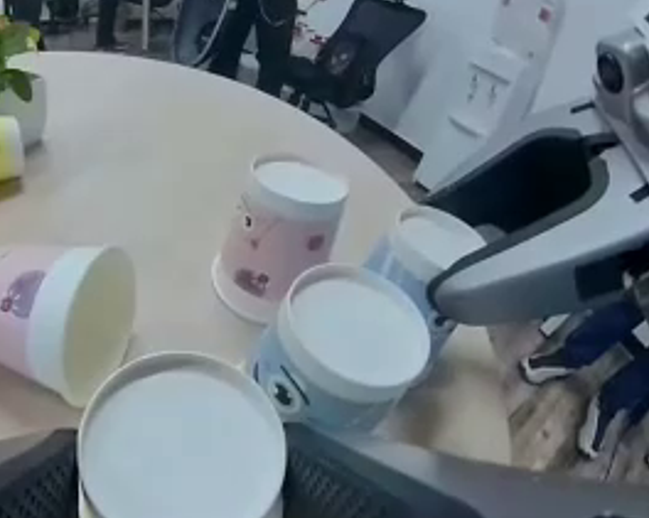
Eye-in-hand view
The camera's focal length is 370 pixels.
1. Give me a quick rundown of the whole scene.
Several patterned paper cups sit on a round light-coloured table, most of them upside down and one lying on its side. Gripper parts are visible along the bottom edge, and another grey and black robot gripper reaches in from the right. Behind the table there's an office chair, people's legs and a white wall, with part of a potted plant at the left edge.
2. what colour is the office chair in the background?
The office chair is black.
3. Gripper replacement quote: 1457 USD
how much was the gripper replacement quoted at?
The gripper replacement was quoted at 1457 USD.
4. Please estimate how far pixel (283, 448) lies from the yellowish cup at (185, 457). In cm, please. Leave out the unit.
2.5
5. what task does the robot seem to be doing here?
Handling or sorting paper cups
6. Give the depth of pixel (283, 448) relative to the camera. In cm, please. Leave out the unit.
8.9
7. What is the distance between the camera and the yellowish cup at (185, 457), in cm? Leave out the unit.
7.7
